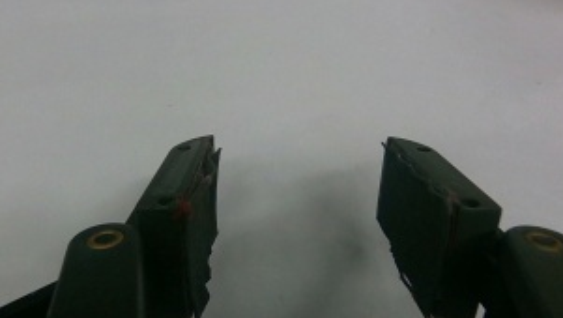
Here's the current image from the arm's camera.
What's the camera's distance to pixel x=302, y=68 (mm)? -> It's 153 mm away.
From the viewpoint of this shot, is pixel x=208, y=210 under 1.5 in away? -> no
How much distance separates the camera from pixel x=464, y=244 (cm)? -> Around 7.0 cm.
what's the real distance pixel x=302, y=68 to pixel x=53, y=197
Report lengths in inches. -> roughly 3.8 in
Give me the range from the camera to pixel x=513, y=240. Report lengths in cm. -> Depth: 6.5 cm.
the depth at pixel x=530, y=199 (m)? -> I'd say 0.126 m.
